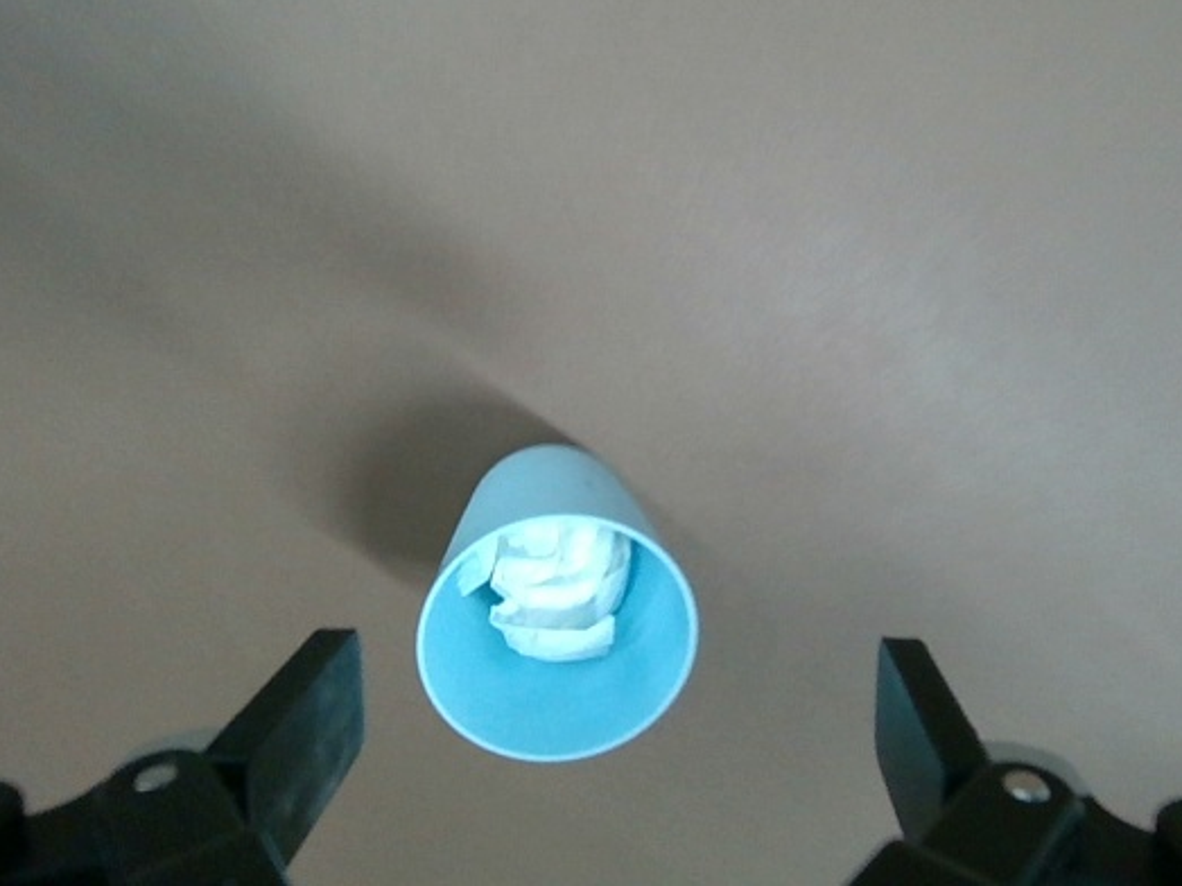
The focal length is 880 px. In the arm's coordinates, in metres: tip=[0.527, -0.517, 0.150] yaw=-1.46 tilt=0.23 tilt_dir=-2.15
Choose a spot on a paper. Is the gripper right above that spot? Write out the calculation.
Paper: pixel (561, 575)
Where the gripper would land: (583, 504)
Gap right in the picture: about -0.007 m
Gap up in the picture: about -0.026 m
Picture right, in the arm's axes = (cos(yaw), sin(yaw)) = (cos(-1.46), sin(-1.46)) = (0.111, -0.994)
Picture up, in the arm's axes = (-sin(yaw), cos(yaw)) = (0.994, 0.111)
Move = gap right * picture right + gap up * picture up = -0.007 * (0.111, -0.994) + (-0.026) * (0.994, 0.111) = (-0.027, 0.004) m
Target = tip + move = (0.527, -0.517) + (-0.027, 0.004) = (0.500, -0.513) m
Distance to move = sqrt((-0.027)^2 + 0.004^2) = 0.027 m
Lined up (within 0.02 m)? 0.027 >= 0.02, so no
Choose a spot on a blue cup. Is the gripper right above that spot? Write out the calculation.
Blue cup: pixel (529, 710)
Where the gripper would land: (583, 504)
Gap right in the picture: about -0.019 m
Gap up in the picture: about -0.061 m
Picture right, in the arm's axes = (cos(yaw), sin(yaw)) = (cos(-1.46), sin(-1.46)) = (0.111, -0.994)
Picture up, in the arm's axes = (-sin(yaw), cos(yaw)) = (0.994, 0.111)
Move = gap right * picture right + gap up * picture up = -0.019 * (0.111, -0.994) + (-0.061) * (0.994, 0.111) = (-0.063, 0.012) m
Target = tip + move = (0.527, -0.517) + (-0.063, 0.012) = (0.464, -0.505) m
Distance to move = sqrt((-0.063)^2 + 0.012^2) = 0.064 m
Lined up (within 0.02 m)? 0.064 >= 0.02, so no
